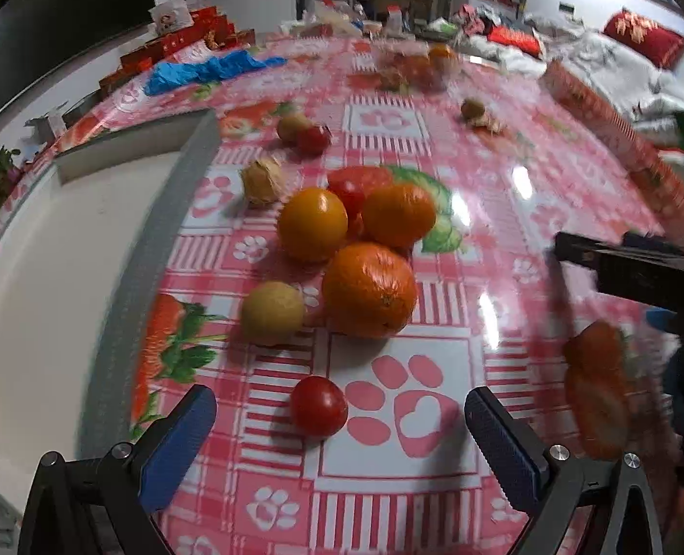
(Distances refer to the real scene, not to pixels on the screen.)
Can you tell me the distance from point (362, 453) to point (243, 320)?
0.234 ft

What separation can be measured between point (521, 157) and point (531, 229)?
0.111m

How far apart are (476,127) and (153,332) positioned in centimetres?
32.6

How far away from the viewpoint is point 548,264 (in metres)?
0.158

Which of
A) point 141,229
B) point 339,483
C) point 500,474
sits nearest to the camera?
point 500,474

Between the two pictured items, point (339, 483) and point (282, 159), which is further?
point (282, 159)

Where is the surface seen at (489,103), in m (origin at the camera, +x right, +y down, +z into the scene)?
(0.194, -0.235, 0.315)

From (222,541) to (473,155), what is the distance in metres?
0.299

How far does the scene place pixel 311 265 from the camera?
0.496 feet

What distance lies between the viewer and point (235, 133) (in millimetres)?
237

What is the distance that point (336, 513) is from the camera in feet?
0.282

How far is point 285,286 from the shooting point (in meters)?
0.120

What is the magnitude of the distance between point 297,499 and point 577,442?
0.133 metres

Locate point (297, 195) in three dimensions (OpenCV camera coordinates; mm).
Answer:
(-21, -39, 138)

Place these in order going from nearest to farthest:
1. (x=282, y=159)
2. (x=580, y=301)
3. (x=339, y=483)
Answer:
1. (x=339, y=483)
2. (x=580, y=301)
3. (x=282, y=159)

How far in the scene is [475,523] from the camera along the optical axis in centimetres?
8.1

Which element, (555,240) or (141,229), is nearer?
(141,229)

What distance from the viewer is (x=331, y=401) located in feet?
0.315

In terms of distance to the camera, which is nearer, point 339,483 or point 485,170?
point 339,483

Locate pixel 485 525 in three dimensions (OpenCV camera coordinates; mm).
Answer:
(60, 99, 79)

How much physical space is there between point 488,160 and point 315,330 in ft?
0.680

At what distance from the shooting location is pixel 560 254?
154mm

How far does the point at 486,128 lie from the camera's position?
0.860 ft
